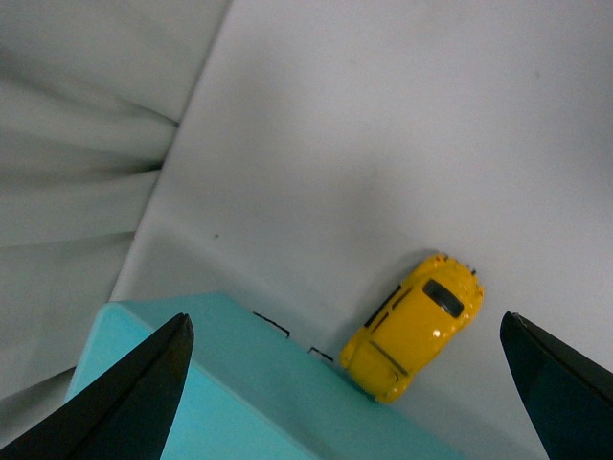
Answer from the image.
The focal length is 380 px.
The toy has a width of 4.3 centimeters.
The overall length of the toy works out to 10.3 centimeters.
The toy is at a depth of 22.5 centimeters.
